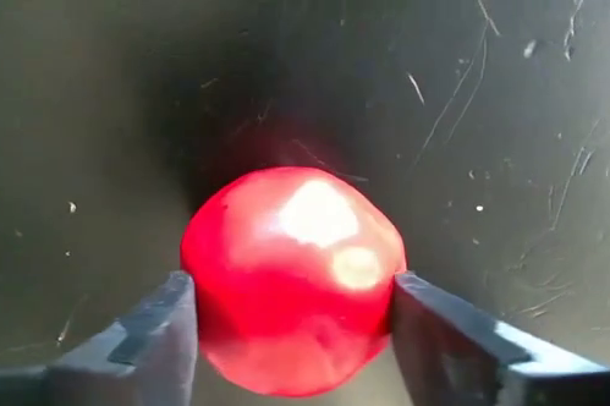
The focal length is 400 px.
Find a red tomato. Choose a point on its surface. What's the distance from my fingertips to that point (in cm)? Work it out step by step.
Where the fingertips would meet: pixel (303, 289), depth ≈ 10.9 cm
Red tomato: pixel (295, 248), depth ≈ 9.2 cm
Forward = object depth - fingertip depth = 9.2 - 10.9 = -1.7 cm
Right of the fingertips ≈ -0.4 cm
Down from the fingertips ≈ -1.2 cm
Distance = sqrt(forward^2 + right^2 + down^2) = sqrt((-1.7)^2 + (-0.4)^2 + (-1.2)^2) = 2.1 cm
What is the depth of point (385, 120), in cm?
13.7
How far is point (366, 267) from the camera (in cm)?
9.5
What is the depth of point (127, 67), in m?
0.122
